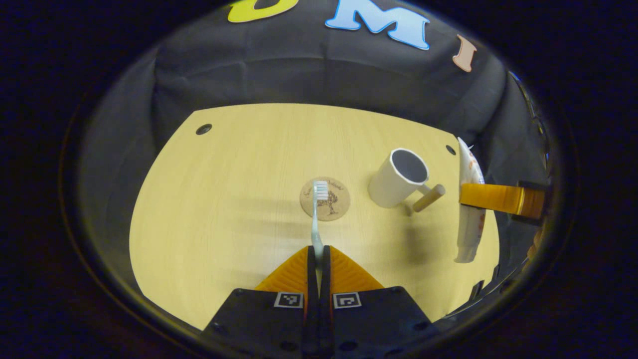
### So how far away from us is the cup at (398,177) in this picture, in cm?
It's about 22.3 cm away.

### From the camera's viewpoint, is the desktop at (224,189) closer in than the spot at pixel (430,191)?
No

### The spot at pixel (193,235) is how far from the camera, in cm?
21.7 cm, roughly.

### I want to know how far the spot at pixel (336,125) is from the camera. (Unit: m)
I'd estimate 0.437 m.

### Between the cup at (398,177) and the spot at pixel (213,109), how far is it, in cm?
It's about 67.1 cm.

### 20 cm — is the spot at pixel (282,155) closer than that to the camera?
No

